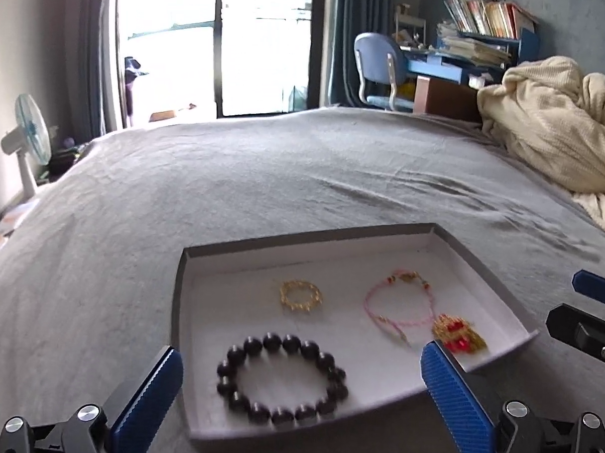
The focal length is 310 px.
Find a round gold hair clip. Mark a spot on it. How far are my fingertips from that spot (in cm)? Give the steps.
Where the fingertips would meet: at (302, 342), depth: about 13.1 cm
Round gold hair clip: at (293, 285), depth: about 29.0 cm
Forward = object depth - fingertip depth = 29.0 - 13.1 = 15.9 cm
Right of the fingertips: about -0.9 cm
Down from the fingertips: about -1.3 cm
Total distance = sqrt(forward^2 + right^2 + down^2) = sqrt(15.9^2 + (-0.9)^2 + (-1.3)^2) = 16.0 cm
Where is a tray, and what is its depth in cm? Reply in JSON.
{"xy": [227, 301], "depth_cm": 27.0}
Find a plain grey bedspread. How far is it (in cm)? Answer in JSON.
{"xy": [72, 308], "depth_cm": 23.9}
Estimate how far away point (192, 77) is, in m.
2.213
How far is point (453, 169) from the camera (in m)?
0.654
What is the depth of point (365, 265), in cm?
32.6
